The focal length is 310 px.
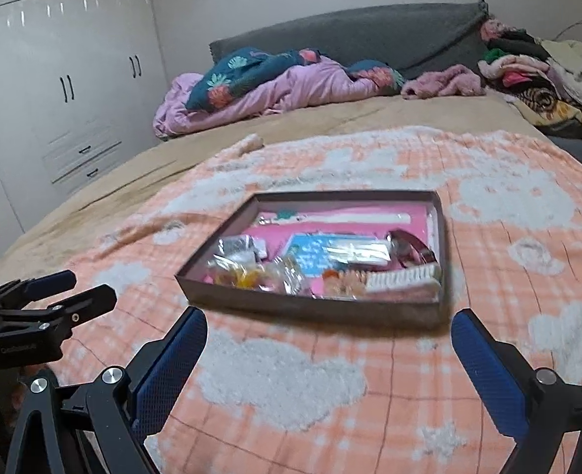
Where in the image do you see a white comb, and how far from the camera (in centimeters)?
(404, 274), 26.8 centimeters

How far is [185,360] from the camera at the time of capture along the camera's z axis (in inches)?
3.78

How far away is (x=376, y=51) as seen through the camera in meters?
1.724

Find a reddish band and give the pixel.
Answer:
(414, 246)

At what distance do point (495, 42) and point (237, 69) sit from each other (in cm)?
153.6

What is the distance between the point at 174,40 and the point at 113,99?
856 mm

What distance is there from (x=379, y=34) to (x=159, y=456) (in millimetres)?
2265

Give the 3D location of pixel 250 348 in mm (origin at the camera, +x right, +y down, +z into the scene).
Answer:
(-43, 113, 293)

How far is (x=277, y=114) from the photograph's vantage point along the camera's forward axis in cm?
153.0

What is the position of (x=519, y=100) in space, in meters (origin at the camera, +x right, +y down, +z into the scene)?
(1.131, -0.691, 1.093)

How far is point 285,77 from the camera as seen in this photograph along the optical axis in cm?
149.3

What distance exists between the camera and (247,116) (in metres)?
1.587

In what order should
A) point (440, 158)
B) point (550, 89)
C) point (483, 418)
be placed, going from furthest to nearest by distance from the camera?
point (550, 89)
point (440, 158)
point (483, 418)

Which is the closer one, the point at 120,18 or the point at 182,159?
the point at 182,159

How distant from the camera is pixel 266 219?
50.9cm

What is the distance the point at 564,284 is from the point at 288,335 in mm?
311

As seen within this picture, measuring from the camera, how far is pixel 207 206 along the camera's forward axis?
0.610 meters

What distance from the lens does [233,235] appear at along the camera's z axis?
0.463 meters
